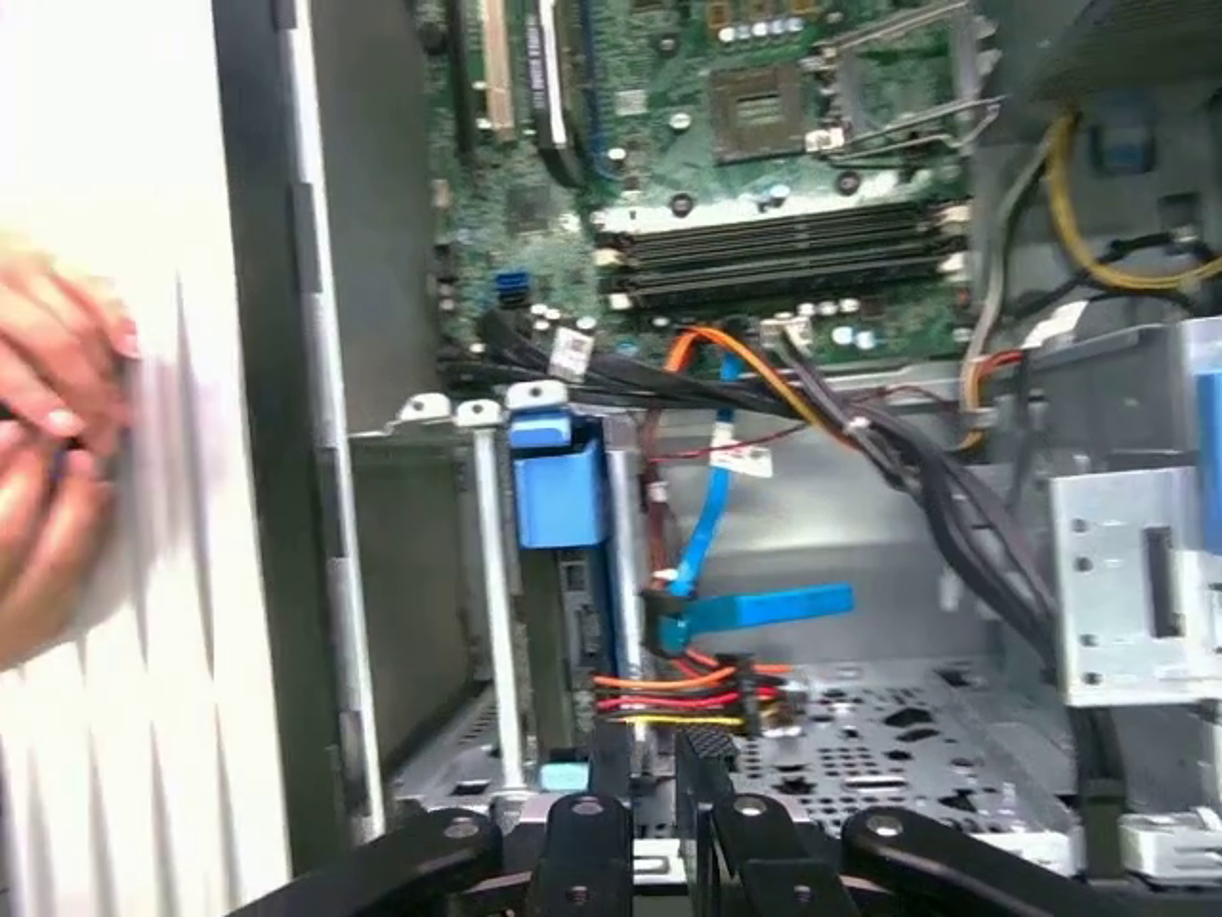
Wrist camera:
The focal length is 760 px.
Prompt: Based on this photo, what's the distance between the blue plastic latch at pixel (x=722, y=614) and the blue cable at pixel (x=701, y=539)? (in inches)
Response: 4.6 inches.

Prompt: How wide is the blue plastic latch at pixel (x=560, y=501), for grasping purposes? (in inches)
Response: 1.0 inches.

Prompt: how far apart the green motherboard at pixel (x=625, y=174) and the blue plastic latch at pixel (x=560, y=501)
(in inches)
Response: 7.9 inches.

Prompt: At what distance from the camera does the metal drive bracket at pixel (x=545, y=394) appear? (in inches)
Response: 8.5 inches.

